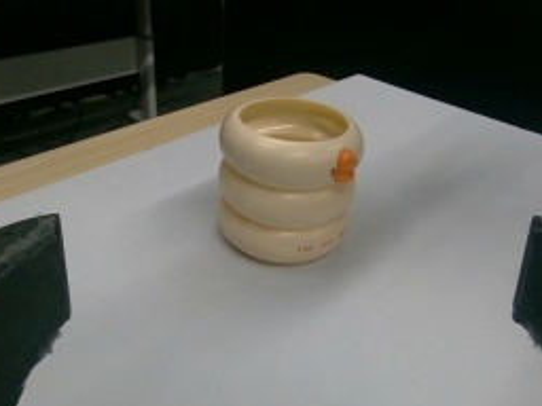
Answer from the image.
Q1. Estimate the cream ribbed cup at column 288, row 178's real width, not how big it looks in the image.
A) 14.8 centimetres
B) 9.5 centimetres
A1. B

